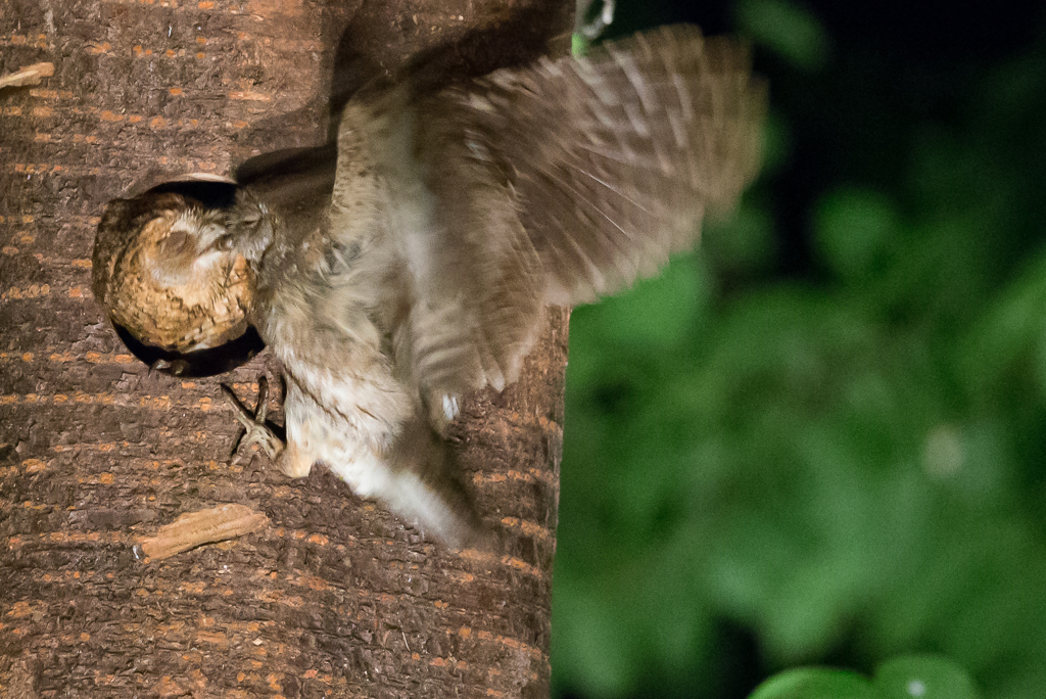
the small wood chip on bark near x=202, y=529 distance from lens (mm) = 477
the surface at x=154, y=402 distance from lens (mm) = 483
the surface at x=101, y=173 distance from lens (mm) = 487
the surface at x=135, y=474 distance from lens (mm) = 479
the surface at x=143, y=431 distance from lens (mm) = 481
